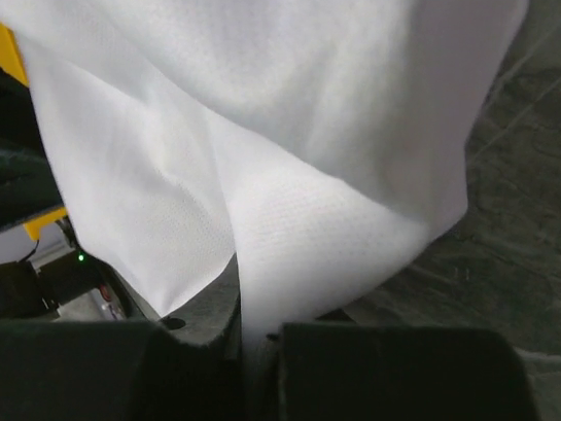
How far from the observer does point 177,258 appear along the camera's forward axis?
0.568 feet

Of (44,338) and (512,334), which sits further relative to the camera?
(512,334)

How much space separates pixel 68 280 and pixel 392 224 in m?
0.55

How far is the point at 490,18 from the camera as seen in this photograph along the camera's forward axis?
0.219 feet

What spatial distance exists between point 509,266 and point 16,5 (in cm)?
18.3

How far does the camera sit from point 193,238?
0.17 metres

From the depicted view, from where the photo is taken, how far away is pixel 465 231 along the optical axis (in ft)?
0.30

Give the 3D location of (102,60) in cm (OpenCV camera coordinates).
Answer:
(-6.7, -5.7, 15.1)

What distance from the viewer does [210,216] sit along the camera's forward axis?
6.13 inches

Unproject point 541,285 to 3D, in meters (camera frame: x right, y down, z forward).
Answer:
(0.054, 0.016, 0.083)

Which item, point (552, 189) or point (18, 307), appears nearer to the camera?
point (552, 189)

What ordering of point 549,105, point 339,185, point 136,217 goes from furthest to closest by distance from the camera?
point 136,217 > point 339,185 > point 549,105

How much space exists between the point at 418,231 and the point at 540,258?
0.02 m

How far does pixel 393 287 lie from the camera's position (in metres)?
0.12

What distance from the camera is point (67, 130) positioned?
18.5cm

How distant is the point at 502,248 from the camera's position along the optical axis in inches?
3.38
